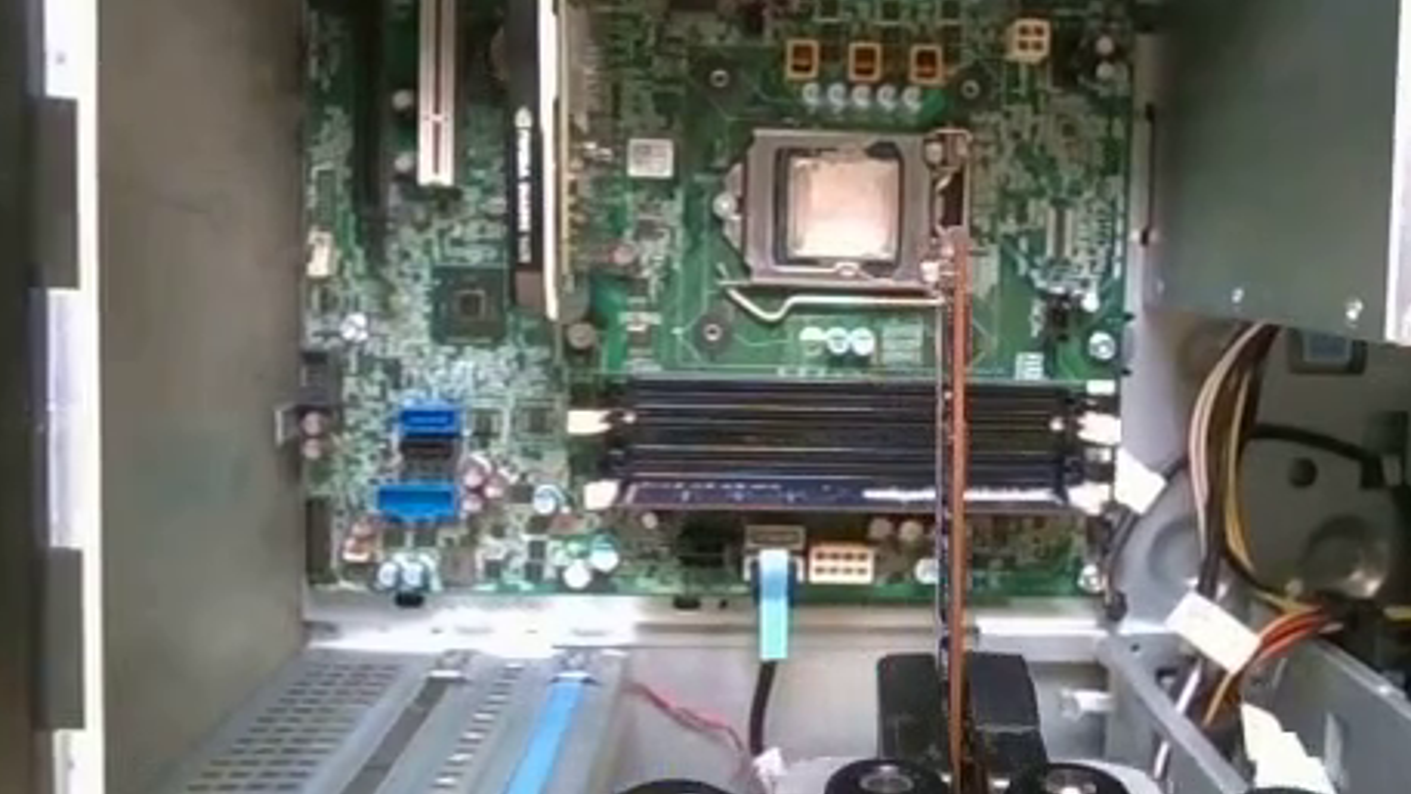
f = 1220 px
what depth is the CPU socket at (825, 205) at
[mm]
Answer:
363 mm, roughly.
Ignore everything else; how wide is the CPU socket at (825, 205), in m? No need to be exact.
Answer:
0.04 m wide.
